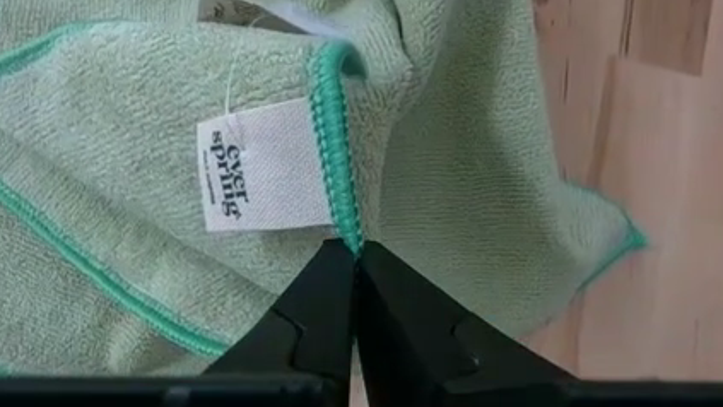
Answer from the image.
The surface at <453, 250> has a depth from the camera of 21 cm.
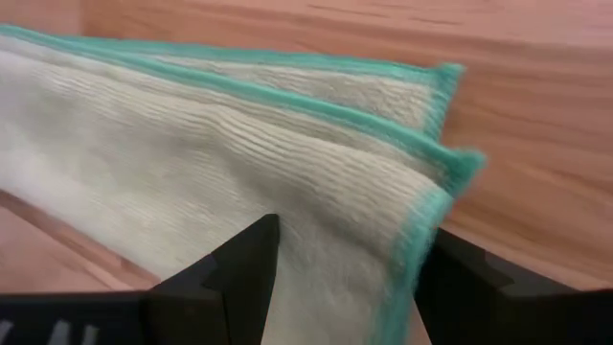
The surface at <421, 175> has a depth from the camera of 10 cm.
